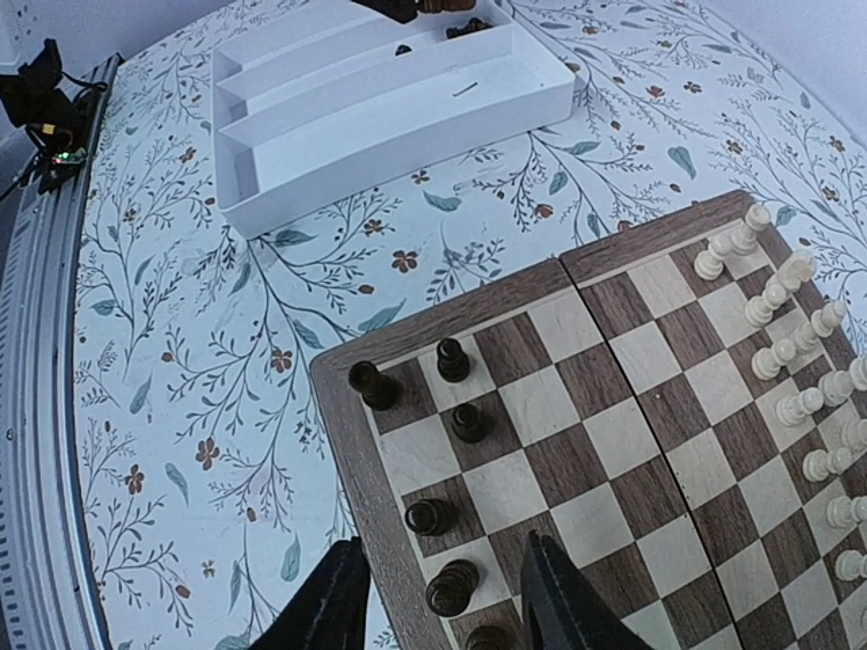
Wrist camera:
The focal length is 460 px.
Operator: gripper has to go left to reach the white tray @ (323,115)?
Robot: yep
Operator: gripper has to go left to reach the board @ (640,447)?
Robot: nope
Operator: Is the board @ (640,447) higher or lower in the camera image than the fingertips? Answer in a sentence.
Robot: In the camera image, the board @ (640,447) appears higher than the fingertips.
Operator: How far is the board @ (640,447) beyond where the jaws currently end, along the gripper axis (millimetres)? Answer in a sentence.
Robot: Along where the gripper points, the separation between its tips and the board @ (640,447) is 86mm.
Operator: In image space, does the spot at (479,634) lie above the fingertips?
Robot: Nope.
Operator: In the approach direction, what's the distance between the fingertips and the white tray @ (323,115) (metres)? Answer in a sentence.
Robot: Projected onto the approach axis, the distance from the fingertips to the white tray @ (323,115) comes to 0.327m.
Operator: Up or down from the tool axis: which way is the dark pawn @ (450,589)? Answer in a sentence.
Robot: For pointing at the dark pawn @ (450,589), the required vertical shift in the gripper frame is down.
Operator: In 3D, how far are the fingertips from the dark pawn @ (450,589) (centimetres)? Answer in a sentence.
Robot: The separation between the fingertips and the dark pawn @ (450,589) measures 5.8cm.
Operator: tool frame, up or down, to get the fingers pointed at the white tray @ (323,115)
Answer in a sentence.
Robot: For pointing at the white tray @ (323,115), the required vertical shift in the end effector's frame is up.
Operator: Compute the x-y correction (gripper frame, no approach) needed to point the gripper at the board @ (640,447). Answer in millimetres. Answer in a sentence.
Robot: Aligning the claw with the board @ (640,447) in the gripper's own frame takes 92mm to the right and 46mm down.
